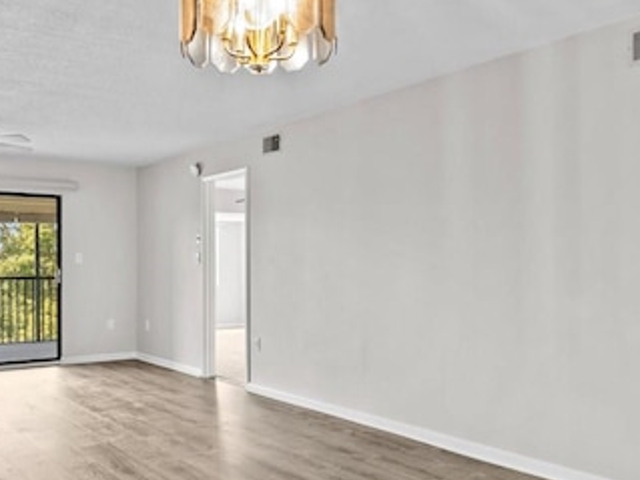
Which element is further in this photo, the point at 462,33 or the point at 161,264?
the point at 161,264

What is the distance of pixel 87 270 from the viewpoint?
785cm

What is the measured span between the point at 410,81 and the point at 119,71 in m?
1.85

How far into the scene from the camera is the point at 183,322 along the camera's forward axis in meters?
7.26

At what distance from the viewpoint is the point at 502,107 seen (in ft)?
13.7

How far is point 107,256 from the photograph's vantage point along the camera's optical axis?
8022 mm

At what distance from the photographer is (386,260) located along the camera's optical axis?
15.9 feet

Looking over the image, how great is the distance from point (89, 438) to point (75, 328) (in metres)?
3.67

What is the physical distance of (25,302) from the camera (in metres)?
8.68

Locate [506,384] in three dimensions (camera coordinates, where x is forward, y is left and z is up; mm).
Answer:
(4048, -1052, -835)

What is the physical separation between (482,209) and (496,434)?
1314mm

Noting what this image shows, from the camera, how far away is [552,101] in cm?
392

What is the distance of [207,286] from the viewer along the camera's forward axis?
22.8 feet

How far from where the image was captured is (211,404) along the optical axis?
18.0ft

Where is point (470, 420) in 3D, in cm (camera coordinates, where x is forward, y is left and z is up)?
(423, -89, -110)

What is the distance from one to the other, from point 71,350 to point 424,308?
481 centimetres

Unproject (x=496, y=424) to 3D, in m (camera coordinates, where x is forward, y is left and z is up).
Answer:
(4.09, -1.01, -1.08)

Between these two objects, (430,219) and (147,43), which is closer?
(147,43)

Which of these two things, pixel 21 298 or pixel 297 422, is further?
pixel 21 298

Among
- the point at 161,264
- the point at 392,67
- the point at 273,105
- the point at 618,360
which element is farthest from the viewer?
the point at 161,264

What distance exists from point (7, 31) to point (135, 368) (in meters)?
4.60

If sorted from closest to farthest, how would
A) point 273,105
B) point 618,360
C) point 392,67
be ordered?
point 618,360, point 392,67, point 273,105

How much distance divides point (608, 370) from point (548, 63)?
5.41ft
